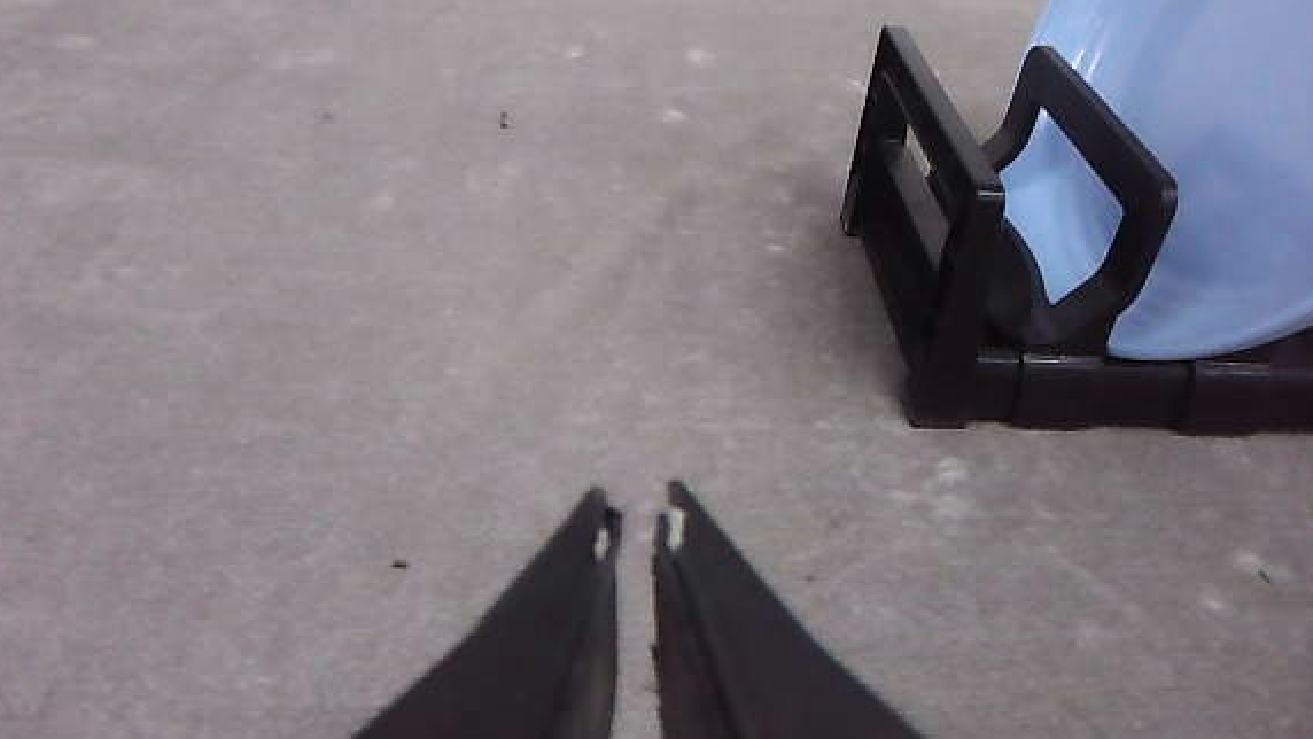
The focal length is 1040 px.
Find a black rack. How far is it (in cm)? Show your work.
Pixel: (992, 352)
Edge pixels: (1089, 425), (1098, 97)
Size in the image = sqrt((1098 - 1089)^2 + (425 - 97)^2) = 328 px
Real size ≈ 9.9 cm
Distance from the camera = focal length * real size / size in the image = 1040 * 9.9 / 328 = 31.4 cm
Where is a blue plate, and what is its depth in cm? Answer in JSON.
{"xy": [1197, 5], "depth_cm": 35.9}
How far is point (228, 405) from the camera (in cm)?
29.9
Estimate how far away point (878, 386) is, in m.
0.324
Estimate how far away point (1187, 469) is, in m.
0.301
